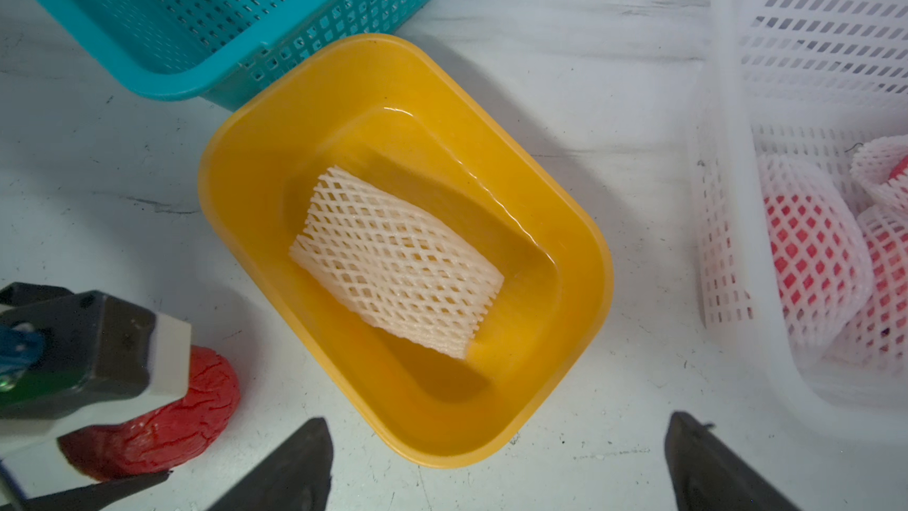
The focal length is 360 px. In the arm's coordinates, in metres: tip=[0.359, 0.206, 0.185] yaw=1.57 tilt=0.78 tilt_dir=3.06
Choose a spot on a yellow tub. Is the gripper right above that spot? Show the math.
Yellow tub: at (575, 252)
Going straight down, the gripper lands at: (478, 387)
Gap right in the picture ≈ 0.063 m
Gap up in the picture ≈ 0.081 m
Picture right, in the arm's axes = (cos(yaw), sin(yaw)) = (cos(1.57), sin(1.57)) = (0.001, 1.000)
Picture up, in the arm's axes = (-sin(yaw), cos(yaw)) = (-1.000, 0.001)
Move = gap right * picture right + gap up * picture up = 0.063 * (0.001, 1.000) + 0.081 * (-1.000, 0.001) = (-0.081, 0.063) m
Goal = tip + move = (0.359, 0.206) + (-0.081, 0.063) = (0.278, 0.269) m
Length of the move = sqrt((-0.081)^2 + 0.063^2) = 0.103 m
Lined up (within 0.02 m)? 0.103 >= 0.02, so no
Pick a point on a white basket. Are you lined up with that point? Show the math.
White basket: at (729, 198)
Going straight down, the gripper lands at: (478, 387)
Gap right in the picture ≈ 0.130 m
Gap up in the picture ≈ 0.095 m
Picture right, in the arm's axes = (cos(yaw), sin(yaw)) = (cos(1.57), sin(1.57)) = (0.001, 1.000)
Picture up, in the arm's axes = (-sin(yaw), cos(yaw)) = (-1.000, 0.001)
Move = gap right * picture right + gap up * picture up = 0.130 * (0.001, 1.000) + 0.095 * (-1.000, 0.001) = (-0.095, 0.130) m
Goal = tip + move = (0.359, 0.206) + (-0.095, 0.130) = (0.264, 0.336) m
Length of the move = sqrt((-0.095)^2 + 0.130^2) = 0.161 m
Lined up (within 0.02 m)? 0.161 >= 0.02, so no
